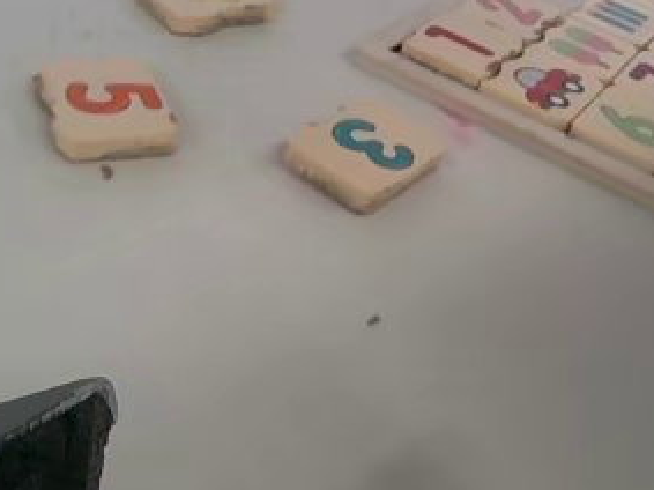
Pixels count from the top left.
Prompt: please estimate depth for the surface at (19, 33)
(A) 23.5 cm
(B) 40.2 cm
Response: (A) 23.5 cm

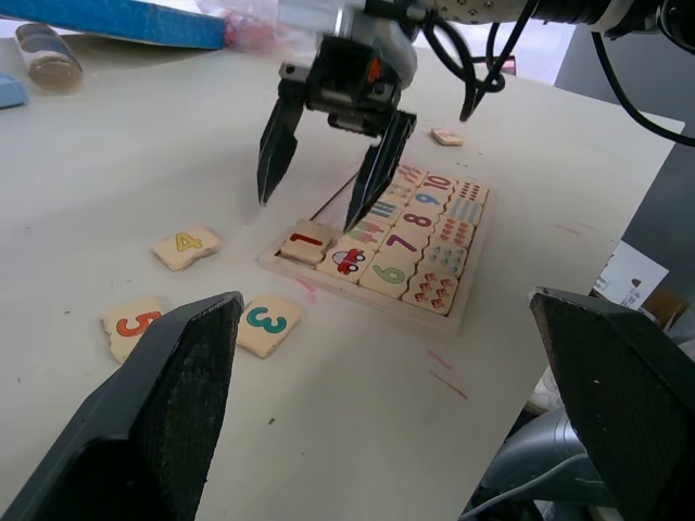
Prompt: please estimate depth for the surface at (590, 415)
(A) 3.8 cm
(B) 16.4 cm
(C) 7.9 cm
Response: (C) 7.9 cm

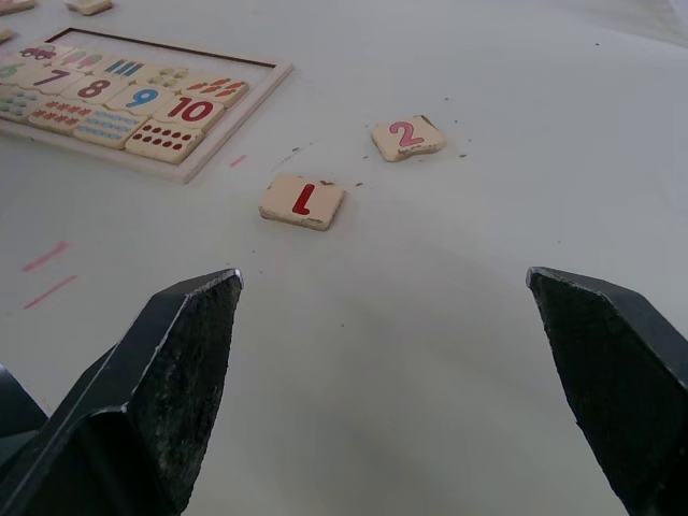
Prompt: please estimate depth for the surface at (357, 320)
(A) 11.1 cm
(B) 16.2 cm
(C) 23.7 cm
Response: (B) 16.2 cm

